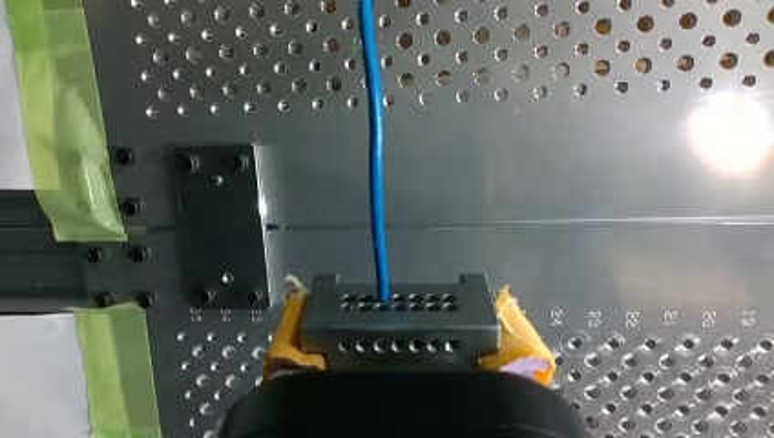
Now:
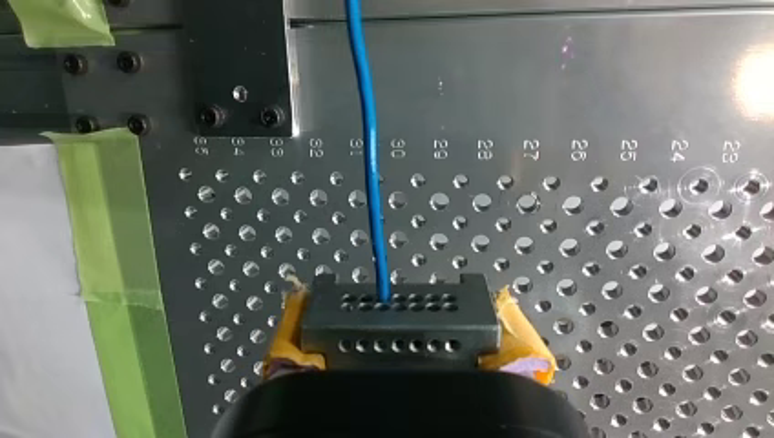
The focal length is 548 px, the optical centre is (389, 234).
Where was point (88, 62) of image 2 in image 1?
[106, 254]
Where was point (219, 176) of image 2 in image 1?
[210, 337]
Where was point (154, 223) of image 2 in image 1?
[155, 374]
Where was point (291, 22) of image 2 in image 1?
[267, 226]
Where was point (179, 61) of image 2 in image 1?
[179, 253]
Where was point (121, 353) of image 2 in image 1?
out of view
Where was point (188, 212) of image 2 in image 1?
[184, 366]
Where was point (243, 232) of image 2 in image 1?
[229, 380]
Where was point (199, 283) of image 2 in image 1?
[193, 422]
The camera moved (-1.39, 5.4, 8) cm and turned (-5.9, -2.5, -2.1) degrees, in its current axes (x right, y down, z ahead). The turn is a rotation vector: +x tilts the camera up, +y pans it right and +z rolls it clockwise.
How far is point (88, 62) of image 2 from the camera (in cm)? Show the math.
Match in image 1: (106, 254)
Lens distortion: small
Corrected for the turn = (106, 254) rotated by (5.9, 2.5, 2.1) degrees = (135, 188)
Disparity in y = 188 - 62 = 126 px
Pixels from centre = 188 - 234 = -46 px
Depth = (focal length × move down - pixels from centre × move ahead) / disparity = (548 × 5.4 - (-46) × 8) / 126 = (2959.2 - (-368)) / 126 = 3327.2 / 126 = 26.4 cm
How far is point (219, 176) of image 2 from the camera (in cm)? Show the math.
Match in image 1: (210, 337)
Lens distortion: small
Corrected for the turn = (210, 337) rotated by (5.9, 2.5, 2.1) degrees = (236, 273)
Disparity in y = 273 - 176 = 97 px
Pixels from centre = 273 - 234 = 39 px
Depth = (focal length × move down - pixels from centre × move ahead) / disparity = (548 × 5.4 - 39 × 8) / 97 = (2959.2 - 312) / 97 = 2647.2 / 97 = 27.3 cm
